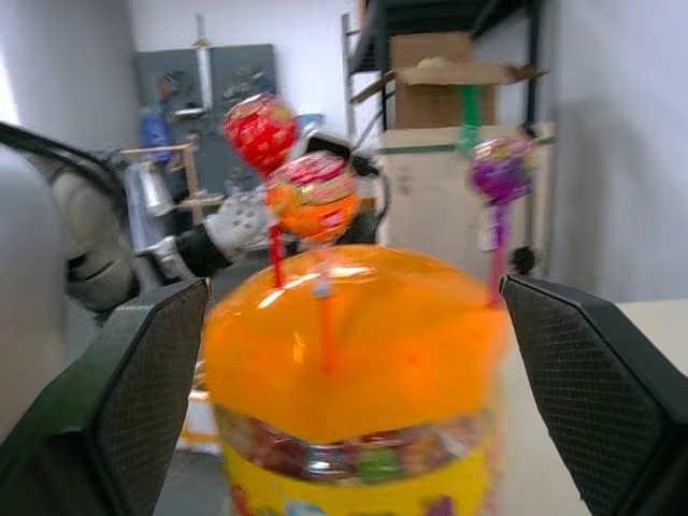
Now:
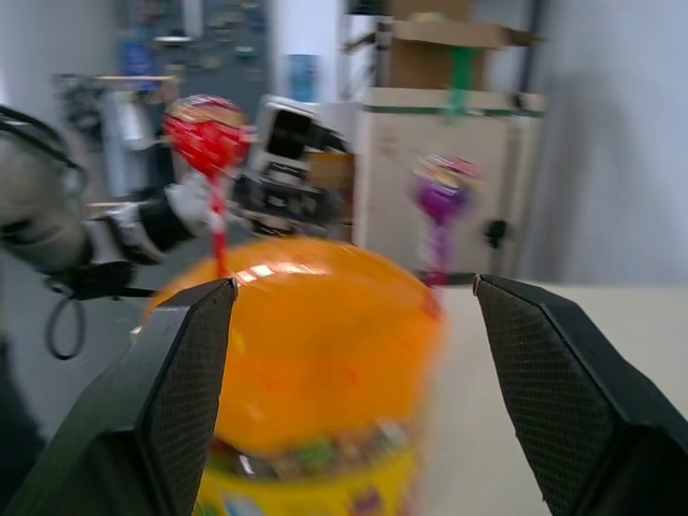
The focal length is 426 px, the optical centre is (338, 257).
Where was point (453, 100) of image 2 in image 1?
[465, 135]
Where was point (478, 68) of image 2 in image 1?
[487, 103]
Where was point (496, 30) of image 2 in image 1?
[499, 67]
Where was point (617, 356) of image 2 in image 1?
on the gripper
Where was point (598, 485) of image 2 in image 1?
on the gripper
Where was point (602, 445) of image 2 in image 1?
on the gripper
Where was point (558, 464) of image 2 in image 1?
on the gripper
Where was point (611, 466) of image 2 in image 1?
on the gripper
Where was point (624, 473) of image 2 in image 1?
on the gripper
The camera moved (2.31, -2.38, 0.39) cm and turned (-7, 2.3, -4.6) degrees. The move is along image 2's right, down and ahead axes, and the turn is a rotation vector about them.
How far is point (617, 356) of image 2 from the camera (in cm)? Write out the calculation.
Match in image 1: it moves with the camera, so can't triangulate
Depth by eye ≈ 6.5 cm
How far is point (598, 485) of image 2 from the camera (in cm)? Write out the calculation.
Match in image 1: it moves with the camera, so can't triangulate
Depth by eye ≈ 6.1 cm
